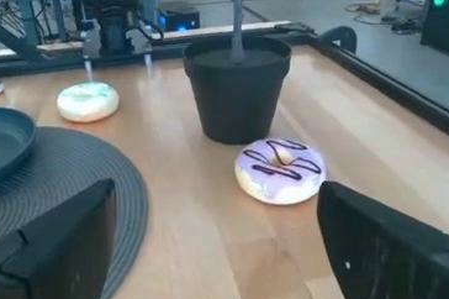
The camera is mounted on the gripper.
**How deep is the pink-iced donut @ (279, 166) relative to the fingertips, in the gripper's pointing direction?**
238mm

